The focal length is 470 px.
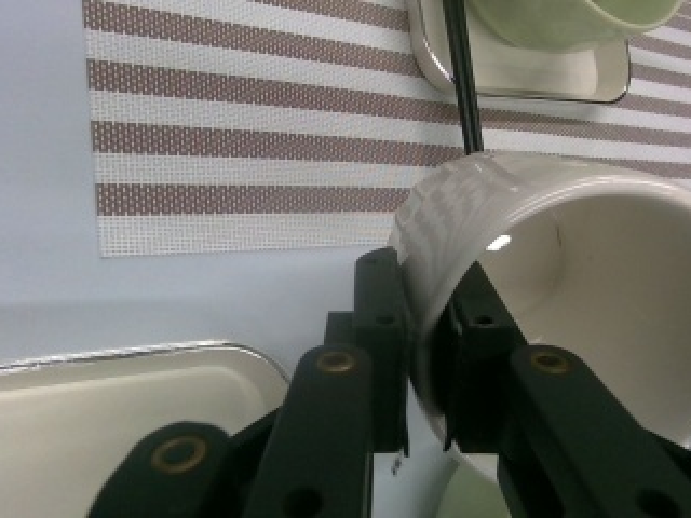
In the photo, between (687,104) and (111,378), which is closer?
(111,378)

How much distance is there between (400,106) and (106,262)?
14.3cm

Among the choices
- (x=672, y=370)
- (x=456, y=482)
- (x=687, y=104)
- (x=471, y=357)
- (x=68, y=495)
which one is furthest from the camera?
(x=687, y=104)

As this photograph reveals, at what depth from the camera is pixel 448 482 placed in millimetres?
212

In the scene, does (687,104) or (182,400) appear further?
(687,104)

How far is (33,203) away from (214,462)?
14.1cm

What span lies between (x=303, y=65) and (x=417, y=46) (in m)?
0.06

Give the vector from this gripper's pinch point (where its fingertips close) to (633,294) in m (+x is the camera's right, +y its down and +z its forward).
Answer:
(0.071, 0.003, 0.022)

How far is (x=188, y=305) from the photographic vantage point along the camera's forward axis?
175mm

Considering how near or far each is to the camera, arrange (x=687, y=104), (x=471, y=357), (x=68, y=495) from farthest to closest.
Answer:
1. (x=687, y=104)
2. (x=68, y=495)
3. (x=471, y=357)

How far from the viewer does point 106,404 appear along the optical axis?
0.16 metres

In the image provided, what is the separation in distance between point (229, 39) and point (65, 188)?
8.6 centimetres

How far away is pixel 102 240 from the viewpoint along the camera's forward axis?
0.544ft

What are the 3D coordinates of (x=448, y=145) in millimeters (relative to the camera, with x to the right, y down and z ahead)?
(52, -57, 232)

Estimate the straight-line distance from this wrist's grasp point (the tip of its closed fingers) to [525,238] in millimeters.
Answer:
74

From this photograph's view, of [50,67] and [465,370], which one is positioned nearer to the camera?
[465,370]

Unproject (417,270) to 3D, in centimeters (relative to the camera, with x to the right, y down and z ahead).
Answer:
(1.5, 0.2, 9.7)

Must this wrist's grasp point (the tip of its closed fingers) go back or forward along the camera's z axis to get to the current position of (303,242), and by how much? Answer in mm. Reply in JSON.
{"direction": "forward", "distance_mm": 83}

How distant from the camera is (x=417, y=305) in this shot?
0.302 ft

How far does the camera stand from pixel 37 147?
0.16 meters

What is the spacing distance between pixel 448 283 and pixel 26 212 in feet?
0.47

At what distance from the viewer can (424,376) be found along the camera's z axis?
90 mm

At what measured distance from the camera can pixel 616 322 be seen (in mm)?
144

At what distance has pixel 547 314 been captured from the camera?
169 mm

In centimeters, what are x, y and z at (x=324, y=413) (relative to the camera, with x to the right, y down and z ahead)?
(-0.3, 2.0, 6.2)

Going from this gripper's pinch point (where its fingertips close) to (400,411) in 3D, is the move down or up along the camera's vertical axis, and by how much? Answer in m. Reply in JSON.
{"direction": "down", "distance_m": 0.019}
